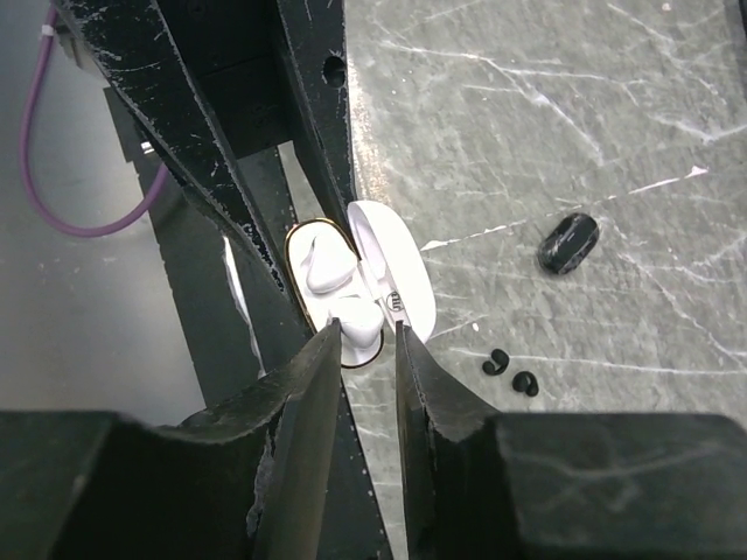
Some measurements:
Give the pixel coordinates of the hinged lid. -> <399, 273>
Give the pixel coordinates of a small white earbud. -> <360, 317>
